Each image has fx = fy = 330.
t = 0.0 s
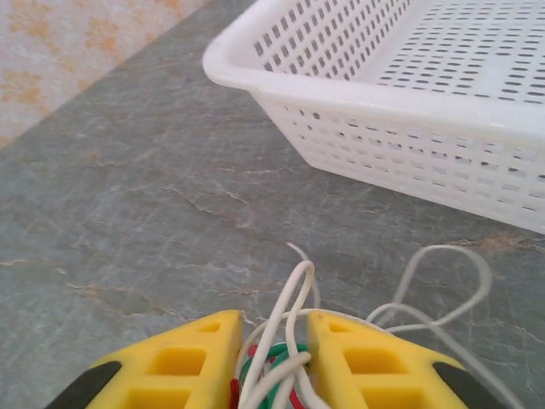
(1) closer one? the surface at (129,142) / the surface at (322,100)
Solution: surface at (322,100)
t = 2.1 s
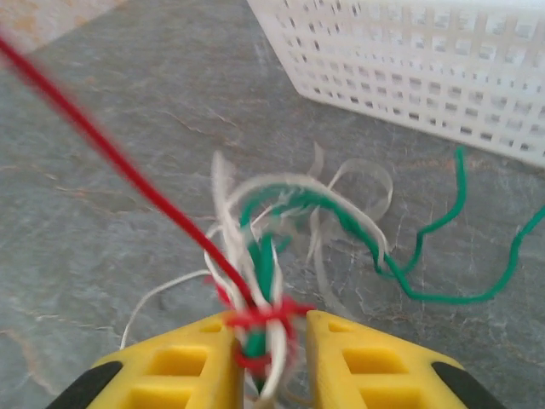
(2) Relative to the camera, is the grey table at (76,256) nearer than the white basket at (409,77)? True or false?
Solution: False
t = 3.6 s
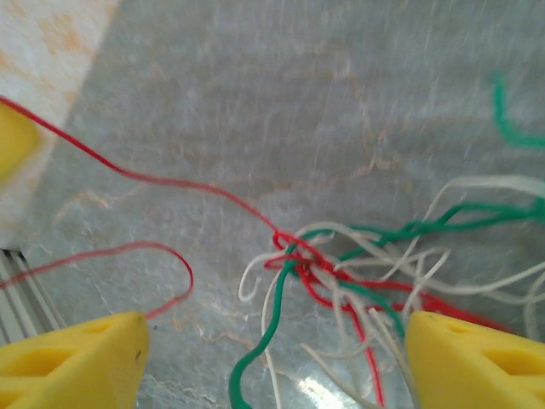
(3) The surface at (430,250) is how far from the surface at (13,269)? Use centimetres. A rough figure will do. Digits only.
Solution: 52
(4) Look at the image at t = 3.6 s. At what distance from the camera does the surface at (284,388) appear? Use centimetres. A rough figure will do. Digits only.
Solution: 18
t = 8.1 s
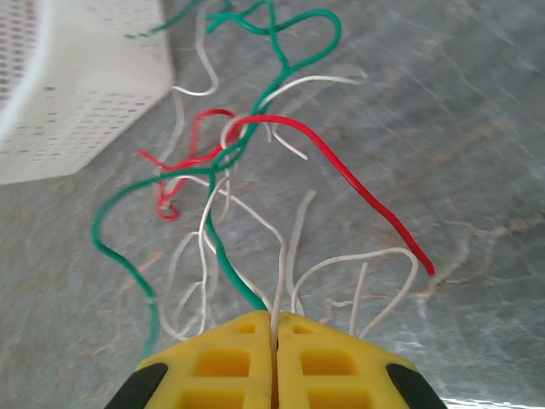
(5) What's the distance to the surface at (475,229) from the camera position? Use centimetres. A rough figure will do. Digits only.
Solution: 14
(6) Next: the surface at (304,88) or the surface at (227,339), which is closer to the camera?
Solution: surface at (227,339)
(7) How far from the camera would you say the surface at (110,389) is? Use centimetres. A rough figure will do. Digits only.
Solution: 31
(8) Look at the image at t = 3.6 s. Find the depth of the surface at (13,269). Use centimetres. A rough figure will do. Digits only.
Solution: 45
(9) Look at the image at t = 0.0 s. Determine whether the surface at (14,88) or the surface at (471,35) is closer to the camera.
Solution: surface at (471,35)
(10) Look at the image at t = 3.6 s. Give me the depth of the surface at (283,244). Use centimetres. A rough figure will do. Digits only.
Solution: 21
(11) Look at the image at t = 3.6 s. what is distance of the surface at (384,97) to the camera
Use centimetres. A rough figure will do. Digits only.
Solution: 19
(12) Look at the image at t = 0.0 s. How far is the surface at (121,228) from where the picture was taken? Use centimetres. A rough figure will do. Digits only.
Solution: 28
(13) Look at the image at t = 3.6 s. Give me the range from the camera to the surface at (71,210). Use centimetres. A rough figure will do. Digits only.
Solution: 38
